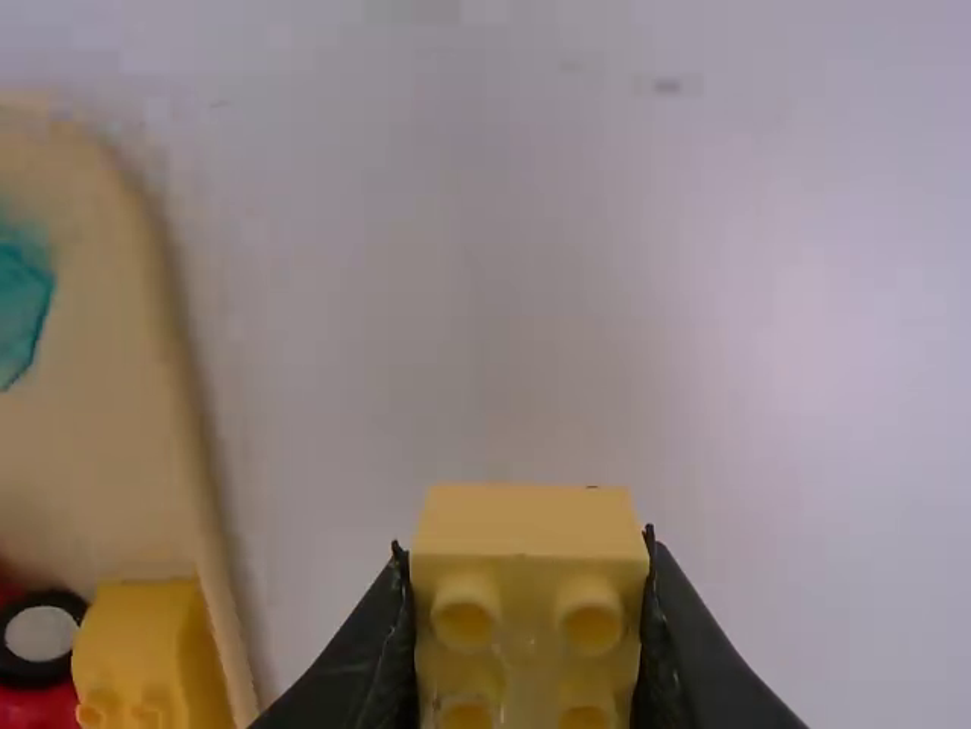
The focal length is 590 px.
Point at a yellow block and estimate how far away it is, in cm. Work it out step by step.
Position in the image: (146, 672)
Edges: (73, 654), (216, 654)
Size in pixels = 216 − 73 = 143 px
True size ≈ 3.6 cm
Depth = focal length × true size / size in pixels = 590 × 3.6 / 143 = 14.9 cm
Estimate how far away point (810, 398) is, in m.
0.136
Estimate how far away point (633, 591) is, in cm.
7.7
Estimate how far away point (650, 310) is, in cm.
13.6
